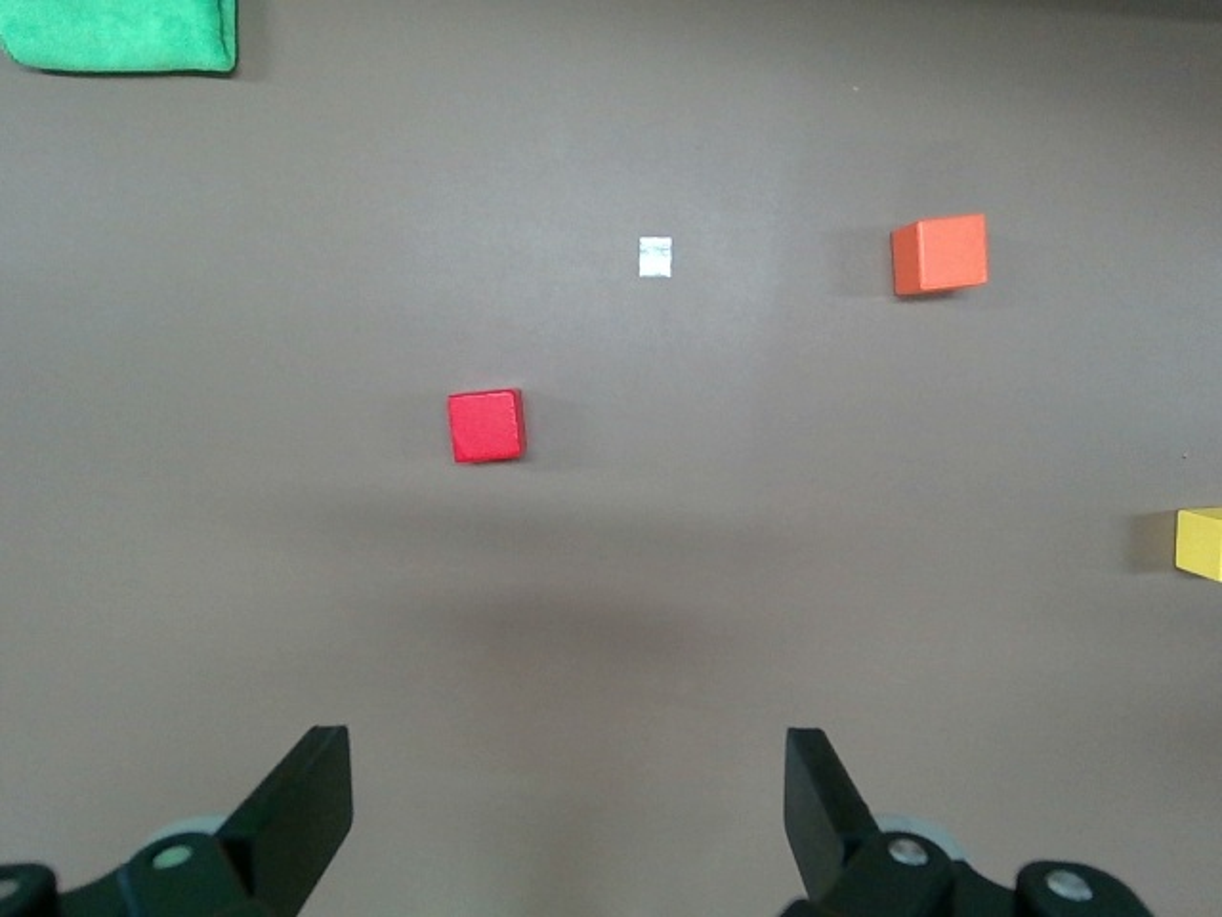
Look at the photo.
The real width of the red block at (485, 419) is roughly 5.2 cm.
